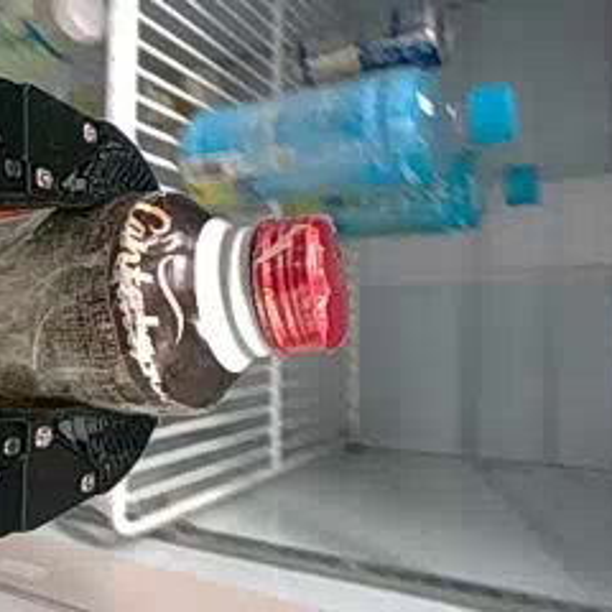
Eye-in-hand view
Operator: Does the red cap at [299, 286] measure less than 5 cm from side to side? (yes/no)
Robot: yes
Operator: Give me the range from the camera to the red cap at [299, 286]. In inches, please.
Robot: 5.6 in
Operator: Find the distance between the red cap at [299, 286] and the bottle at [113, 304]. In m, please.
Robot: 0.045 m
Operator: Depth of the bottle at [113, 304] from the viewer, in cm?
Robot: 13.4 cm
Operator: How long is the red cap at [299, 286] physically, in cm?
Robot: 3.5 cm
